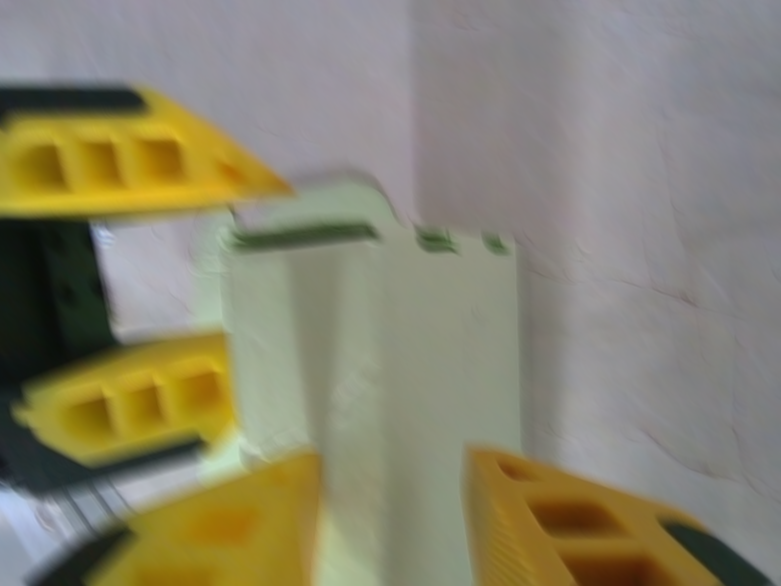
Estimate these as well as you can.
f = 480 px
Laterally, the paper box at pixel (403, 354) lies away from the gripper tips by 0.002 m to the right.
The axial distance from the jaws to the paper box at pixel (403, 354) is 0.012 m.
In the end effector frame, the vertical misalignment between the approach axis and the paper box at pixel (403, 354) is 0.020 m up.
